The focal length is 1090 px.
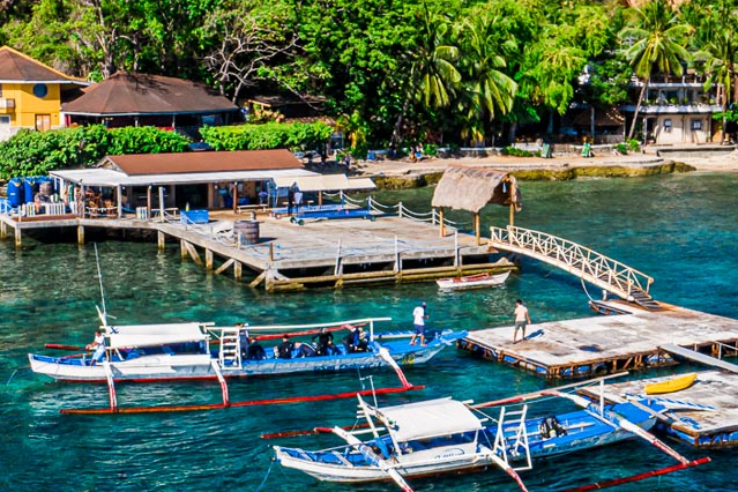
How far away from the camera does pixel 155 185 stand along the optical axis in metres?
60.8

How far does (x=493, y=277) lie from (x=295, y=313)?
35.0 feet

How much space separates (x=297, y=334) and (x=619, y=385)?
13.0 metres

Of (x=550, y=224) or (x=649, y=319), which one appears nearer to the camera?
(x=649, y=319)

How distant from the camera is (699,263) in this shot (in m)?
55.0

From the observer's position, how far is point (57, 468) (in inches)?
1183

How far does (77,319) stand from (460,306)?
52.7ft

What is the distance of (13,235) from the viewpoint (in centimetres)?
6218

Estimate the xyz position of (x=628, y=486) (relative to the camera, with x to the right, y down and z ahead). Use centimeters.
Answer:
(689, 638, 2907)

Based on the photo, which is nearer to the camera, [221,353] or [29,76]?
[221,353]

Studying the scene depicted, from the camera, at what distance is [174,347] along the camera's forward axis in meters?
37.3

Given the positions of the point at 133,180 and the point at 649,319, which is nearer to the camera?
the point at 649,319

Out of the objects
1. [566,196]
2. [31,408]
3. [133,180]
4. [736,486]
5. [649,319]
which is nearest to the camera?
[736,486]

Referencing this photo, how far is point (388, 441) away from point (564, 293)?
2220 cm

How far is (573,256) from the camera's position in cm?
5045

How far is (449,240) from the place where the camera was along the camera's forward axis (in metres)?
54.1

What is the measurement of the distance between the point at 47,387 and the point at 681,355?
21657mm

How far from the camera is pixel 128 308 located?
46370 mm

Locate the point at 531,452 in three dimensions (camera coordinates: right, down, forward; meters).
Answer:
(4.50, 5.69, 30.28)

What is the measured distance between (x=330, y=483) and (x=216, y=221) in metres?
32.3

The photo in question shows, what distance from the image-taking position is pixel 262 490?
94.3 feet

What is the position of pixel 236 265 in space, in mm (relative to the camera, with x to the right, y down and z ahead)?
(-6354, 901, 52163)

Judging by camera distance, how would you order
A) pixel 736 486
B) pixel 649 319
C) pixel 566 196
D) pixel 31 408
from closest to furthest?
1. pixel 736 486
2. pixel 31 408
3. pixel 649 319
4. pixel 566 196
